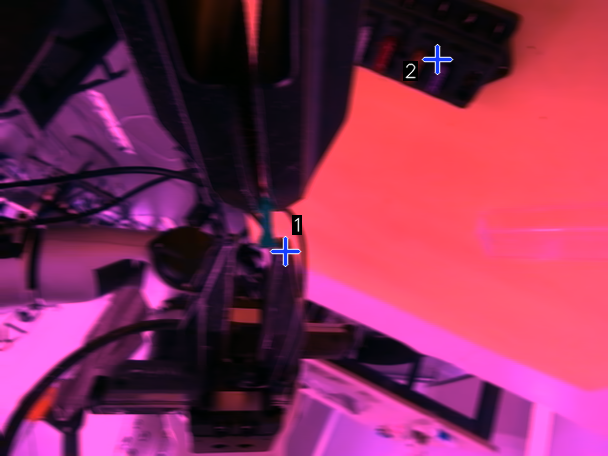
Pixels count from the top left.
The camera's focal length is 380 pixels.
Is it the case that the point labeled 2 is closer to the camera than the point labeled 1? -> No
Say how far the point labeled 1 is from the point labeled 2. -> 14.5cm
